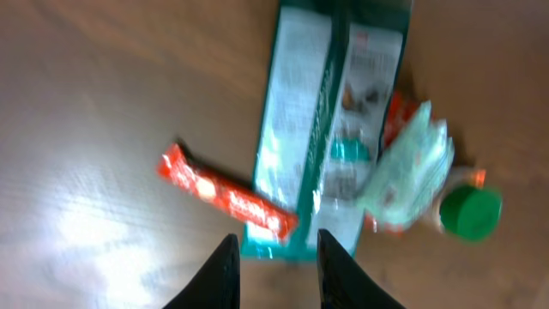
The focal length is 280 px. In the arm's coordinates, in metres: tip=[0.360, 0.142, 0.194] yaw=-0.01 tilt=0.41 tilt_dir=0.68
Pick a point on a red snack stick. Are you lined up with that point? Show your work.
Red snack stick: at (202, 181)
Going straight down, the gripper lands at: (210, 154)
Offset right in the image: about -0.009 m
Offset up in the image: about -0.027 m
Image right, in the arm's axes = (cos(yaw), sin(yaw)) = (cos(-0.01), sin(-0.01)) = (1.000, -0.010)
Image up, in the arm's axes = (-sin(yaw), cos(yaw)) = (0.010, 1.000)
Move = offset right * image right + offset up * image up = -0.009 * (1.000, -0.010) + (-0.027) * (0.010, 1.000) = (-0.009, -0.027) m
Goal = tip + move = (0.360, 0.142) + (-0.009, -0.027) = (0.351, 0.115) m
Length of the move = sqrt((-0.009)^2 + (-0.027)^2) = 0.028 m
Lined up (within 0.02 m)? 0.028 >= 0.02, so no
